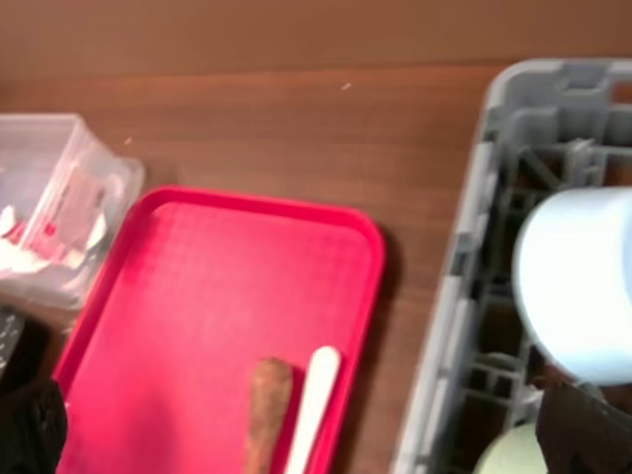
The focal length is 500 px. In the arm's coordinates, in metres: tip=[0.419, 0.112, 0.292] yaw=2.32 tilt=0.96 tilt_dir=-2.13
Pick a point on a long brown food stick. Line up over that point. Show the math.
Long brown food stick: pixel (273, 371)
Spot straight below the gripper: (449, 459)
Error right in the picture ≈ -0.128 m
Error up in the picture ≈ 0.065 m
Picture right, in the arm's axes = (cos(yaw), sin(yaw)) = (cos(2.32), sin(2.32)) = (-0.681, 0.732)
Picture up, in the arm's axes = (-sin(yaw), cos(yaw)) = (-0.732, -0.681)
Move = error right × picture right + error up × picture up = -0.128 × (-0.681, 0.732) + 0.065 × (-0.732, -0.681) = (0.040, -0.138) m
Target = tip + move = (0.419, 0.112) + (0.040, -0.138) = (0.459, -0.026) m
Distance to move = √(0.040² + (-0.138)²) = 0.144 m
Lined up before the move (within 0.02 m)? 0.144 ≥ 0.02, so no
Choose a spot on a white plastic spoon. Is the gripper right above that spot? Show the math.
White plastic spoon: pixel (325, 361)
Spot straight below the gripper: (449, 459)
Error right in the picture ≈ -0.090 m
Error up in the picture ≈ 0.074 m
Picture right, in the arm's axes = (cos(yaw), sin(yaw)) = (cos(2.32), sin(2.32)) = (-0.681, 0.732)
Picture up, in the arm's axes = (-sin(yaw), cos(yaw)) = (-0.732, -0.681)
Move = error right × picture right + error up × picture up = -0.090 × (-0.681, 0.732) + 0.074 × (-0.732, -0.681) = (0.007, -0.116) m
Target = tip + move = (0.419, 0.112) + (0.007, -0.116) = (0.426, -0.004) m
Distance to move = √(0.007² + (-0.116)²) = 0.116 m
Lined up (within 0.02 m)? 0.116 ≥ 0.02, so no
